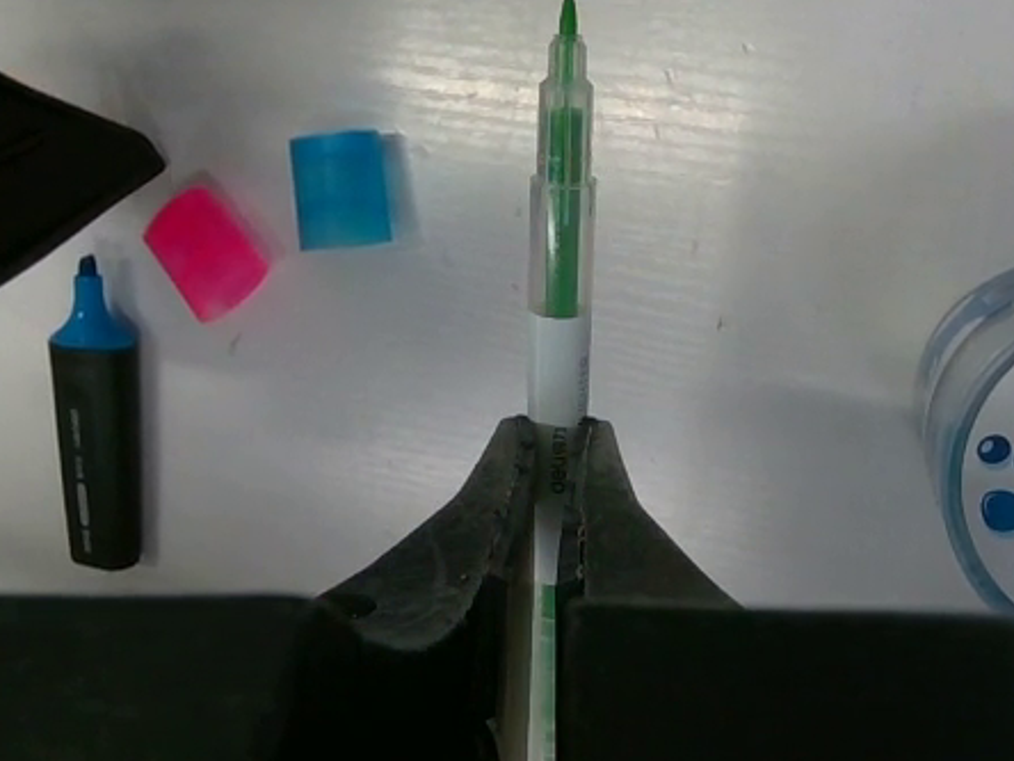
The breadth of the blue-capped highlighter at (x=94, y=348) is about 0.025 m.
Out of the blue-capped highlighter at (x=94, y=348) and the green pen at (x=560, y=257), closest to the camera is the green pen.
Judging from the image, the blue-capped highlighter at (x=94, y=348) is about 0.098 m long.
